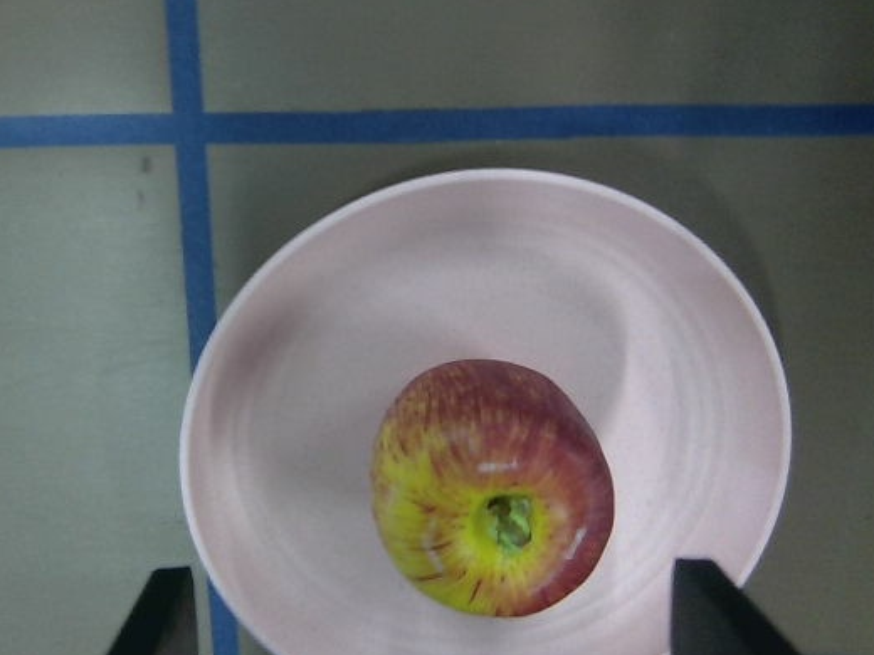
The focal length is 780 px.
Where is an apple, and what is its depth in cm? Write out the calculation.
Location: (493, 494)
Edge pixels: (492, 360), (492, 615)
Size in pixels = 615 − 360 = 255 px
Real size ≈ 7.2 cm
Depth = focal length × real size ÷ size in pixels = 780 × 7.2 ÷ 255 = 22.0 cm
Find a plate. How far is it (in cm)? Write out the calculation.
Location: (550, 272)
Edge pixels: (182, 436), (789, 436)
Size in pixels = 789 − 182 = 607 px
Real size ≈ 19.6 cm
Depth = focal length × real size ÷ size in pixels = 780 × 19.6 ÷ 607 = 25.2 cm
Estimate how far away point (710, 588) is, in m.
0.132
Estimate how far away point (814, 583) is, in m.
0.298
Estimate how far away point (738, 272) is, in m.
0.263
